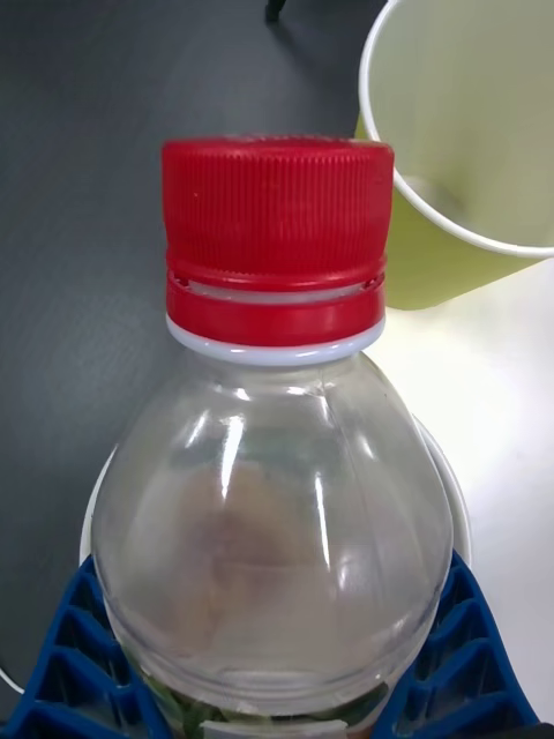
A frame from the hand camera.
Need depth of point x=301, y=81 from the camera.
A: 52.8 centimetres
B: 33.7 centimetres
=> A: 52.8 centimetres
is the green bin at x=462, y=140 further away than 20 centimetres from cam
A: Yes
B: No
=> A: Yes
distance from camera to point x=107, y=343?
A: 47.5 centimetres
B: 95.2 centimetres
=> A: 47.5 centimetres
Point x=158, y=24 is how far from the camera?
A: 53.2 centimetres
B: 37.9 centimetres
C: 74.6 centimetres
=> A: 53.2 centimetres
Estimate the distance from the camera to point x=514, y=652.
A: 45.3 centimetres
B: 73.5 centimetres
C: 119.2 centimetres
=> A: 45.3 centimetres
Give me the depth of point x=52, y=166.
A: 50.0 centimetres
B: 24.1 centimetres
=> A: 50.0 centimetres
Depth of point x=112, y=328 from the viewer?
A: 28.0 centimetres
B: 47.7 centimetres
=> B: 47.7 centimetres
